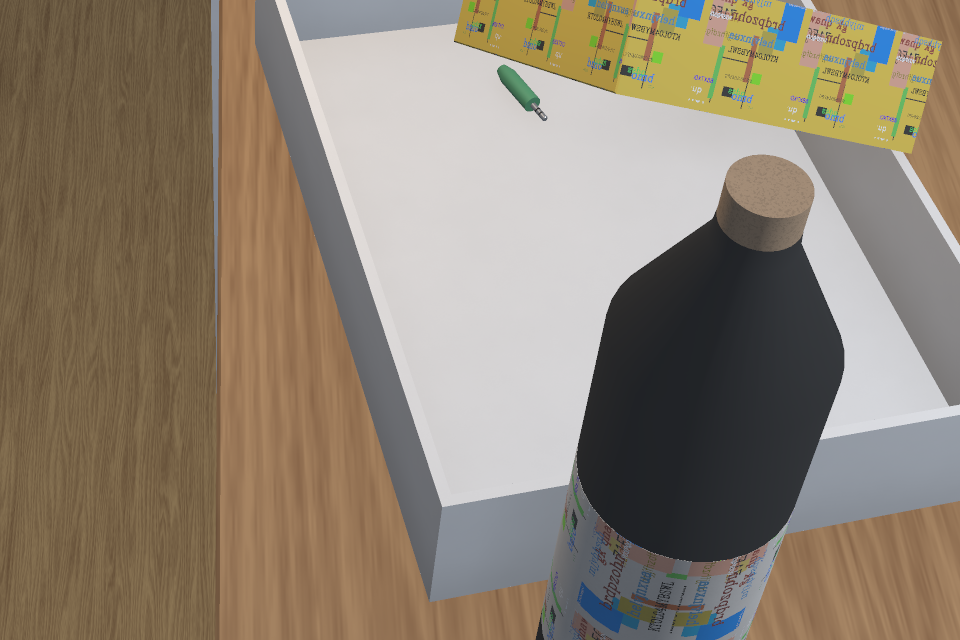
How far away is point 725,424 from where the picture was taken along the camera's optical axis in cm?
65.5

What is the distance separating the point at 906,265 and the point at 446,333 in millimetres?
247

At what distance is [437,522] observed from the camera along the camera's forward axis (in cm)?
83.3

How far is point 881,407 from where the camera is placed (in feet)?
3.201

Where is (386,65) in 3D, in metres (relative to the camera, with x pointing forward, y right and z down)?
(1.116, -0.055, -0.150)

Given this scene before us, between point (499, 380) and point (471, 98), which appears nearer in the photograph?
point (499, 380)

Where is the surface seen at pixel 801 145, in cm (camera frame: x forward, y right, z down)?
(110.3, 18.8, -10.2)

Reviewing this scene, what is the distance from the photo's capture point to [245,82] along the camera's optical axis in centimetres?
109.8

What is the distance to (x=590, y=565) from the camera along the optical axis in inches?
29.41

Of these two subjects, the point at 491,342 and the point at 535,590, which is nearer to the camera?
the point at 535,590

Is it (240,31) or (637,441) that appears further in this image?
(240,31)

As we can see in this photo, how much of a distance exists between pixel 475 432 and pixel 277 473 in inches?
3.96

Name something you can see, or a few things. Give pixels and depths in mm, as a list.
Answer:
- plug (520, 90): 1098 mm

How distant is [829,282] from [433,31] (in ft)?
0.946

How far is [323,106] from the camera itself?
1.087 meters

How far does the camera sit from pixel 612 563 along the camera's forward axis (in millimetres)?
734

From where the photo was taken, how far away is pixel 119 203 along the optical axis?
232.1 cm

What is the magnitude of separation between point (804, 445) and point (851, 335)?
339mm
